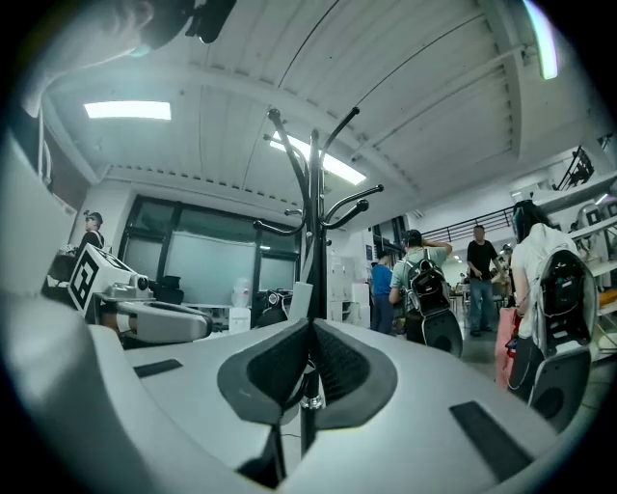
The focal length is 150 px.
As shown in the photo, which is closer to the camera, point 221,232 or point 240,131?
point 240,131

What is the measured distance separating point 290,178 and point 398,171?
168.4 centimetres

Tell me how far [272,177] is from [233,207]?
101.3 cm

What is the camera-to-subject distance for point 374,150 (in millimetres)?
1549

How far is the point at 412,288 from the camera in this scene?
3.254 ft

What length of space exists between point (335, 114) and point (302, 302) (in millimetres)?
1782

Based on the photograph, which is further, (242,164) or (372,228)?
(372,228)

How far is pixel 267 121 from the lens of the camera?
4.115ft

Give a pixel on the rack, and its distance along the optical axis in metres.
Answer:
(313, 213), 0.318 metres

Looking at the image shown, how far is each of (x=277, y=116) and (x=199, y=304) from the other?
2.928 m

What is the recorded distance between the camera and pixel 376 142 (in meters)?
1.464

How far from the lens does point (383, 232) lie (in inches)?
211.48

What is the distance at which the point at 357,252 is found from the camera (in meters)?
3.850

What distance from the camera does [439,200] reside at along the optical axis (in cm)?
203.4

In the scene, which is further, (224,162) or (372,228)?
(372,228)

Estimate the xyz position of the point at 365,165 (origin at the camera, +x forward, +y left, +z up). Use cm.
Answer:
(186.0, -78.2, 118.6)

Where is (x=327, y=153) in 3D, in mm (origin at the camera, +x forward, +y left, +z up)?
(1327, -161, 957)

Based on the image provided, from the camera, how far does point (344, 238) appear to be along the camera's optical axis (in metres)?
3.706
